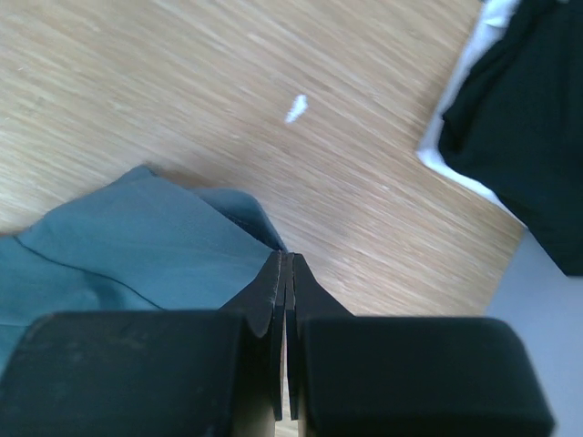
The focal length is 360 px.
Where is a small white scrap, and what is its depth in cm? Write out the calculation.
Pixel: (301, 104)
Edge pixels: (291, 122), (305, 95)
Apparent size = sqrt((305 - 291)^2 + (122 - 95)^2) = 30 px
True size ≈ 2.7 cm
Distance = focal length * true size / apparent size = 360 * 2.7 / 30 = 32.4 cm
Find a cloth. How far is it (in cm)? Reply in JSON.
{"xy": [144, 243], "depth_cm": 28.0}
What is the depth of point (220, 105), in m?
0.307
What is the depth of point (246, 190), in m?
0.322
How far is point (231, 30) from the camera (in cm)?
30.1
